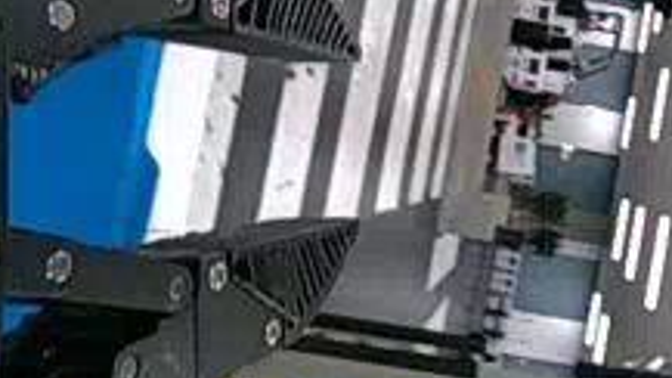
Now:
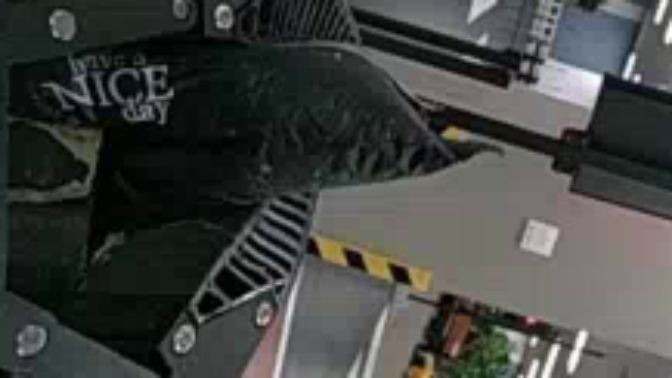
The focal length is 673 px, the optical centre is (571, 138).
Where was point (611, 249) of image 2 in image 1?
out of view
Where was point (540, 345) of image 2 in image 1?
out of view
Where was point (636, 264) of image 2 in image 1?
out of view
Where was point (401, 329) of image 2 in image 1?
out of view
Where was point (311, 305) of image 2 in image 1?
out of view
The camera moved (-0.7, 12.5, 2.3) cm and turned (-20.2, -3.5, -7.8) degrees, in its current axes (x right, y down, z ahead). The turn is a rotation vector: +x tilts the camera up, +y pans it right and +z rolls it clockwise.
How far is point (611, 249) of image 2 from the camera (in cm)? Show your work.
In image 1: out of view, so can't triangulate
Estimated depth ≈ 262.6 cm
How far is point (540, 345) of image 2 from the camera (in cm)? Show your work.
In image 1: out of view, so can't triangulate
Estimated depth ≈ 858.9 cm
